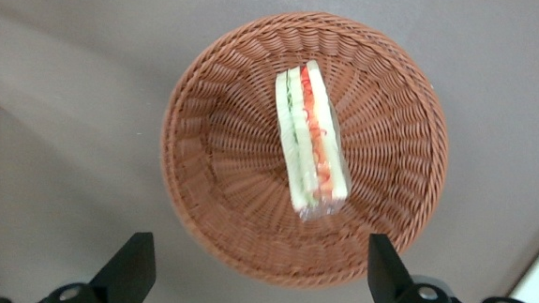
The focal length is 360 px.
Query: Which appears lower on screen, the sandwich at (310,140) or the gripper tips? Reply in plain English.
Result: In the photo, the gripper tips appear lower than the sandwich at (310,140).
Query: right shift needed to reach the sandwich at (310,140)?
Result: Yes
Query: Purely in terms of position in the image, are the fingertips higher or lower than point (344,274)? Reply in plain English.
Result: In the image, the fingertips appear higher than point (344,274).
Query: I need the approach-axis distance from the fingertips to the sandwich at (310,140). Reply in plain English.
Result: Along the tool axis, the sandwich at (310,140) sits beyond the tool tip by 16cm.
